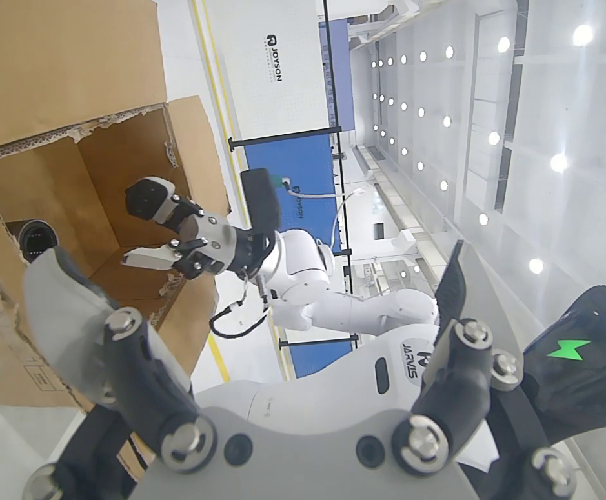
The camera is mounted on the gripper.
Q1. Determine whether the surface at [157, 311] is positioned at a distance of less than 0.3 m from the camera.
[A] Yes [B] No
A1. B

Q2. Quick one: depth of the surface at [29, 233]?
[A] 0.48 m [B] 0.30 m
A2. B

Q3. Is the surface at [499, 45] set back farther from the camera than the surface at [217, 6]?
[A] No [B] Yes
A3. B

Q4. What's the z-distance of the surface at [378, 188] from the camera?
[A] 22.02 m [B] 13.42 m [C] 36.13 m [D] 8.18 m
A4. D

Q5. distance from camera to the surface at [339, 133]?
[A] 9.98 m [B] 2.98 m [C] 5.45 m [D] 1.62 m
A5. B

